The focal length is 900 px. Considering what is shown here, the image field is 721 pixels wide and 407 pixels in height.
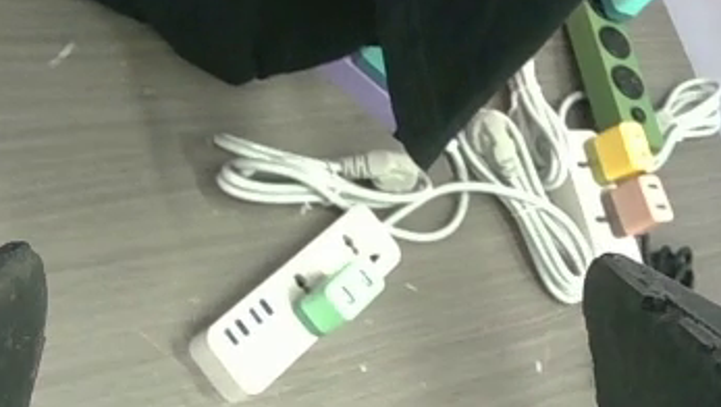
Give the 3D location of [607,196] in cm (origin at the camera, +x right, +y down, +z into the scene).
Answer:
(20.7, -0.7, 76.3)

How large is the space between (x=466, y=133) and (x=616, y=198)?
136mm

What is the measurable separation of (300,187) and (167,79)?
120mm

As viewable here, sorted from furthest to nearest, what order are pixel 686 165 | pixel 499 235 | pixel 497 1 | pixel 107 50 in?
pixel 686 165 → pixel 499 235 → pixel 107 50 → pixel 497 1

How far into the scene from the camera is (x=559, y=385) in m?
0.71

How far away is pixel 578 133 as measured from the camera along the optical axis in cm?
77.4

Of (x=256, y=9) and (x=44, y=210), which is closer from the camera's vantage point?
(x=256, y=9)

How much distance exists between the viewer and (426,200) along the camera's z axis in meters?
0.68

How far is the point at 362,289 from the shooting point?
598 mm

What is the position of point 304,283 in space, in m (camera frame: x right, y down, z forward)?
(-0.037, 0.051, 0.586)

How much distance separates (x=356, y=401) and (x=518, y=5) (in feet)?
1.10

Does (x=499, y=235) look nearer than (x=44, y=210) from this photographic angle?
No

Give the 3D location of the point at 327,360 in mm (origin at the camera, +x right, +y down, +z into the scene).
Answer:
(-23, 105, 612)

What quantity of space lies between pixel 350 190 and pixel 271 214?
2.28 inches

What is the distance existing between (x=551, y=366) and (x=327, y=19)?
34.8 cm

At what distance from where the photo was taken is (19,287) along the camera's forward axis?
13.2cm

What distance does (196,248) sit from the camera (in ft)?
1.93

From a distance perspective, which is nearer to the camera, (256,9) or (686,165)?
(256,9)

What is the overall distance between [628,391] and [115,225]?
479 mm

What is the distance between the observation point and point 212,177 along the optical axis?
613 millimetres

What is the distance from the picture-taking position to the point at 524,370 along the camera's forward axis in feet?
2.29

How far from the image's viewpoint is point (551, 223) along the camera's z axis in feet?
2.42

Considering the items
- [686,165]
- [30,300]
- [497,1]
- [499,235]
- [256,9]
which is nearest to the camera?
[30,300]
